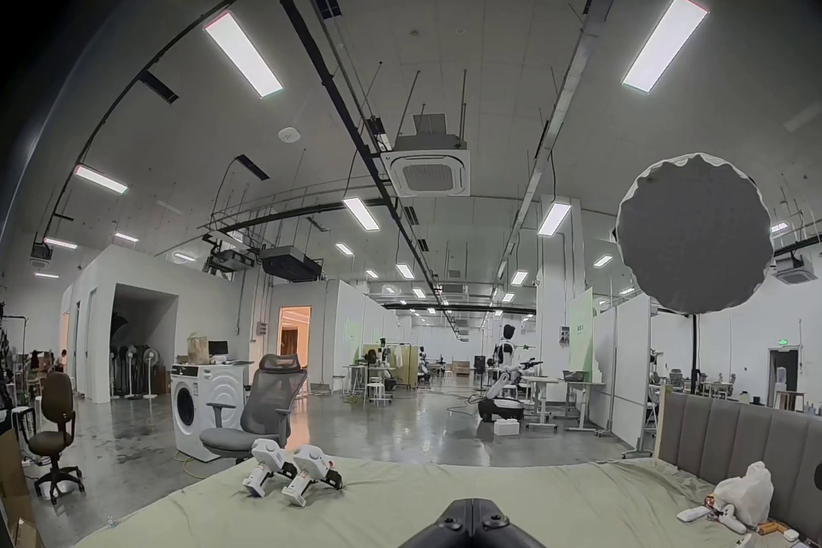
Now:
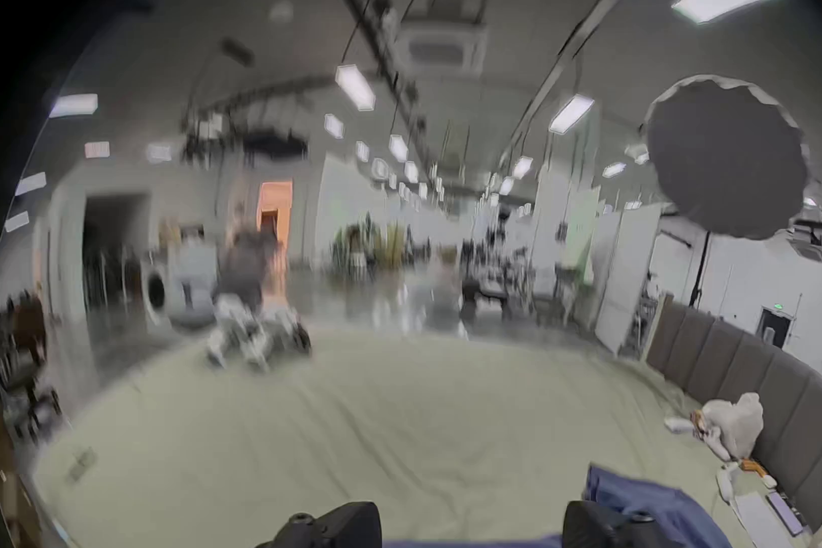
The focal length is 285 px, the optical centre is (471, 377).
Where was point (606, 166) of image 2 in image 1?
[594, 260]
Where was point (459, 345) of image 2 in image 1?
[480, 472]
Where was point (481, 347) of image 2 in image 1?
[500, 471]
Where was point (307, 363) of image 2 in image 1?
[341, 499]
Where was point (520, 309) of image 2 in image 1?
[536, 418]
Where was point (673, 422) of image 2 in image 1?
[687, 513]
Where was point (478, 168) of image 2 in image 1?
[479, 283]
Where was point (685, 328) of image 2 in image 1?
[687, 416]
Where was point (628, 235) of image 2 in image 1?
[626, 327]
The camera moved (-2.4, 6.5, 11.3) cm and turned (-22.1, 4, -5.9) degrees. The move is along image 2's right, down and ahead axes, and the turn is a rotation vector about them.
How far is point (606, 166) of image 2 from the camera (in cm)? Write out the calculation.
Match in image 1: (594, 260)
Lens distortion: too large to triangulate
Depth by eye ≈ 489.2 cm
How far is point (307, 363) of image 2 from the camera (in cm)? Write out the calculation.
Match in image 1: (341, 499)
Lens distortion: too large to triangulate
Depth by eye ≈ 71.5 cm
